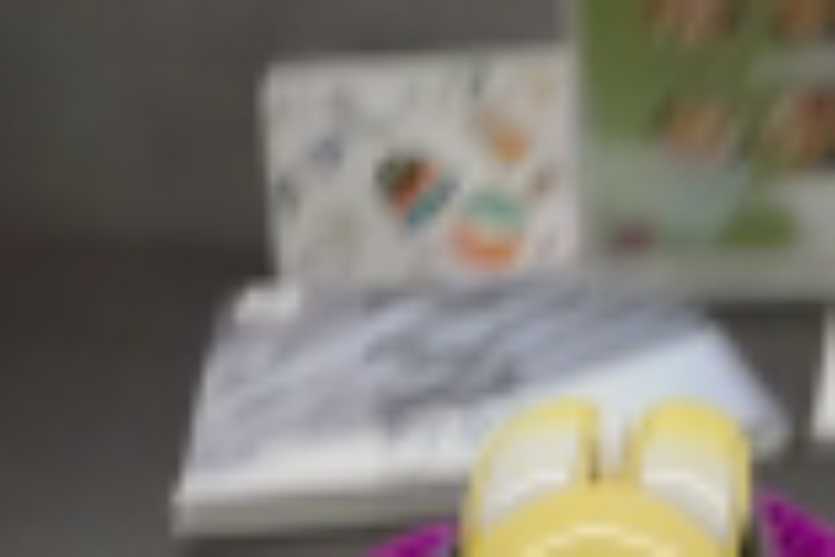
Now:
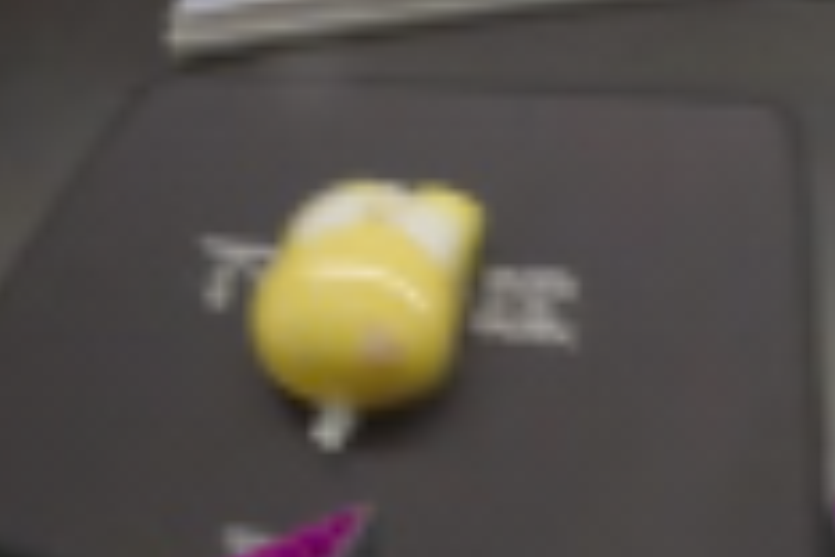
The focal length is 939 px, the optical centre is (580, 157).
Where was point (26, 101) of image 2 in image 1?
[30, 556]
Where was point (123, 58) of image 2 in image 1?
[127, 520]
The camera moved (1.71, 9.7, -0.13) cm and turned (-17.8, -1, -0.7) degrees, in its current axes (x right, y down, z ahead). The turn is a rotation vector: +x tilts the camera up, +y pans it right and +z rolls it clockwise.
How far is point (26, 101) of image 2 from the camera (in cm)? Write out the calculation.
In image 1: (30, 556)
Lens distortion: too large to triangulate
Depth by eye ≈ 41.5 cm
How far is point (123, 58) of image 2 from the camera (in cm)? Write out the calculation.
In image 1: (127, 520)
Lens distortion: too large to triangulate
Depth by eye ≈ 44.4 cm
